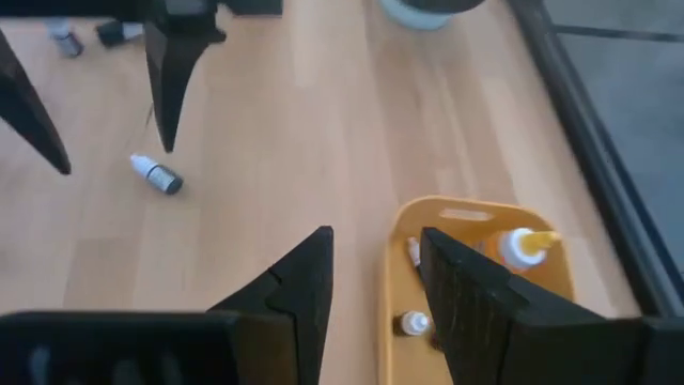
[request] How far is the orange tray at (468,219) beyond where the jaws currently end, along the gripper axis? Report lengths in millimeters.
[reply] 171 millimeters
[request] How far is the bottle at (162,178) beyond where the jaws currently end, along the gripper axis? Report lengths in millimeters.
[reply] 182 millimeters
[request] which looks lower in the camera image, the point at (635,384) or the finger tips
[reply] the point at (635,384)
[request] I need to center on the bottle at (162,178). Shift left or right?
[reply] left
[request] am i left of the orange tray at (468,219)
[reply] yes
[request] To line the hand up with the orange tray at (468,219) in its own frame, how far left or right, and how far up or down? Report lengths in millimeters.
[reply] 98 millimeters to the right / 71 millimeters down
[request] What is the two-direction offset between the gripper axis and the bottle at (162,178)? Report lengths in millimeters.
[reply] 162 millimeters to the left / 37 millimeters down
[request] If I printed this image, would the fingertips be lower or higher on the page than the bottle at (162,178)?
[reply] lower
